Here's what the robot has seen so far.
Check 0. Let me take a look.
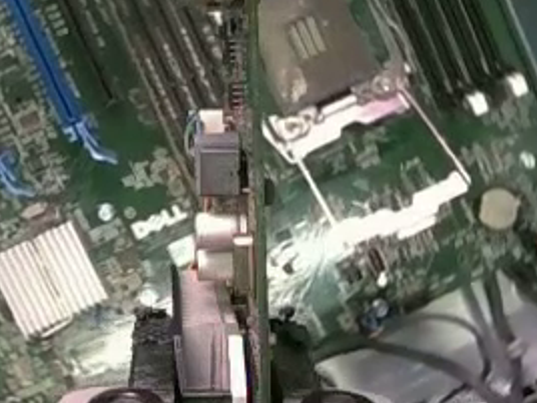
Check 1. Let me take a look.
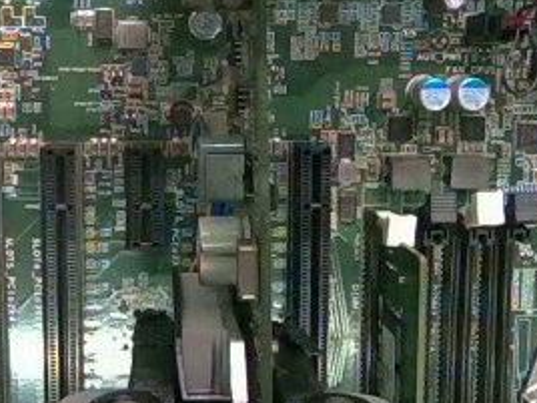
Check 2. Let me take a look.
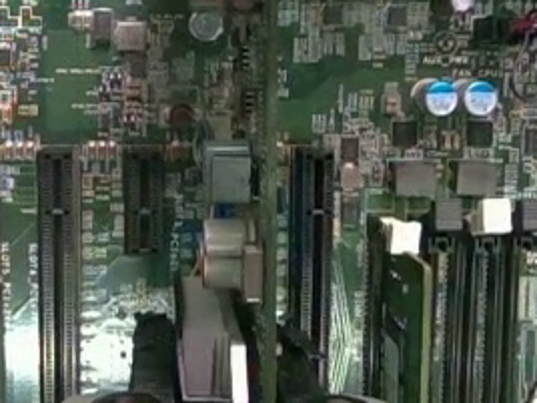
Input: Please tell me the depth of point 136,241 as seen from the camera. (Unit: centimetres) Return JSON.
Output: {"answer_cm": 19.3}
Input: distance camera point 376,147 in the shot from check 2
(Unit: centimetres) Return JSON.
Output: {"answer_cm": 19.9}
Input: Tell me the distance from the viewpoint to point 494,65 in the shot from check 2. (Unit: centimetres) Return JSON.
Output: {"answer_cm": 19.9}
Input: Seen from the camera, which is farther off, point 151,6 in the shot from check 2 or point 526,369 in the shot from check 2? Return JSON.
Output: {"answer": "point 526,369 in the shot from check 2"}
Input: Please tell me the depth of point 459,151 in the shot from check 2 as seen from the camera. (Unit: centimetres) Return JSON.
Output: {"answer_cm": 20.2}
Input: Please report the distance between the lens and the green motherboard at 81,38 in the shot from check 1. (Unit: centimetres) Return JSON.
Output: {"answer_cm": 18.9}
